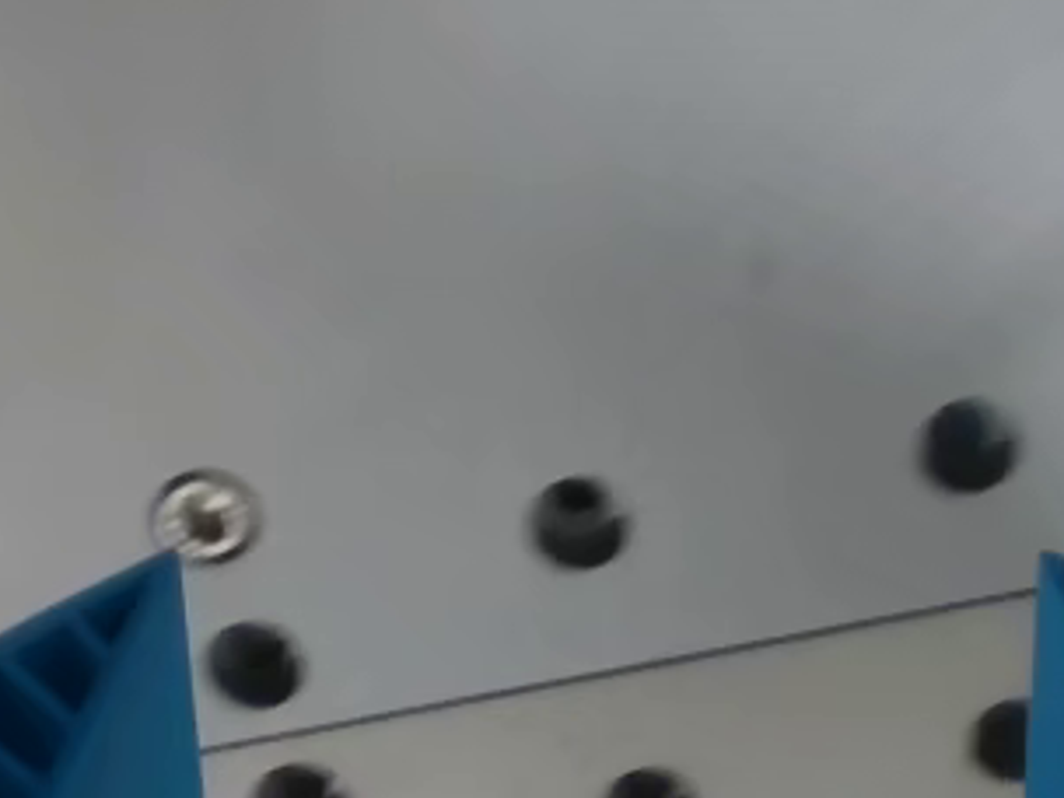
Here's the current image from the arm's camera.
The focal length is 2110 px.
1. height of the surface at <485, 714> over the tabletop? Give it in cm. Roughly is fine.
Measured up from the tabletop, the surface at <485, 714> is at 0 cm.
